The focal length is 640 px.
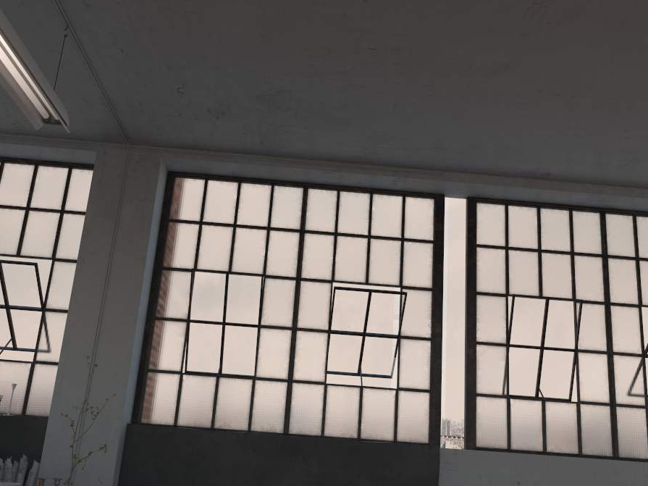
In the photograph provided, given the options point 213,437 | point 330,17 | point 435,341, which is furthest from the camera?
point 435,341

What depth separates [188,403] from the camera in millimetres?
5322

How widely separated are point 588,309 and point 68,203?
478 centimetres

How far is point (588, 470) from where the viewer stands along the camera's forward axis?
17.0 feet

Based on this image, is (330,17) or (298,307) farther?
(298,307)

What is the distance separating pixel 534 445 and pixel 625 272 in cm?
182

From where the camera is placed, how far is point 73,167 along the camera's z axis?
19.4 feet

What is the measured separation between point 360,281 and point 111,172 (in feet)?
7.75

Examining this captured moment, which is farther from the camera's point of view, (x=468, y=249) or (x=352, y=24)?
(x=468, y=249)

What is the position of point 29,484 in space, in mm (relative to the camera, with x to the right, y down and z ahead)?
(-2216, 1818, 4758)

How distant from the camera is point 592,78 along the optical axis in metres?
4.26

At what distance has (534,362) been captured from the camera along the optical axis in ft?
18.5

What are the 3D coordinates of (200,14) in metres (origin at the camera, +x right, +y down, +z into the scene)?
(-0.74, -1.37, 3.92)

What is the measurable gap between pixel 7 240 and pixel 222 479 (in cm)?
282

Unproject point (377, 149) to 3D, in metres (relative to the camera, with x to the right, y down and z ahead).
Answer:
(0.45, -0.78, 5.44)

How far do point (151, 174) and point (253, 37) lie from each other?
1.95m

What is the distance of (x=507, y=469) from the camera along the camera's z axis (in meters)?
5.16

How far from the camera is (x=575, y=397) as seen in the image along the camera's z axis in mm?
20970

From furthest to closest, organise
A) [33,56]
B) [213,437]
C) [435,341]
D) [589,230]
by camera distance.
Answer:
[589,230]
[435,341]
[213,437]
[33,56]

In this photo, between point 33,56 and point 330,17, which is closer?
point 330,17

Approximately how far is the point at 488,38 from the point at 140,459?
3980 millimetres

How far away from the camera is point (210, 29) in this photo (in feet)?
13.3

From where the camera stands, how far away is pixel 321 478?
16.5 ft
